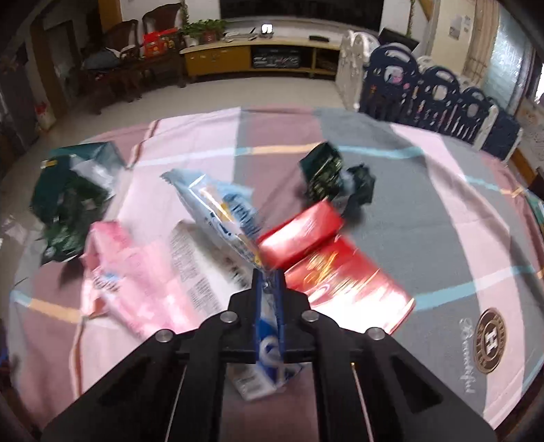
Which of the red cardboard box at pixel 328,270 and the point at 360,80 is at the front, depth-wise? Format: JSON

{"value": "red cardboard box at pixel 328,270"}

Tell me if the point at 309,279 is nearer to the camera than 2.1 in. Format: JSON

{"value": false}

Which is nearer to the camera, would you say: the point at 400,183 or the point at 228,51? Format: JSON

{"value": "point at 400,183"}

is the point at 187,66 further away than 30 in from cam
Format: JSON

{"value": true}

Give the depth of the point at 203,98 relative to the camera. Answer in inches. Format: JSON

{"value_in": 56.7}

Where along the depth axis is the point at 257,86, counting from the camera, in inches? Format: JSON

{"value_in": 60.6}

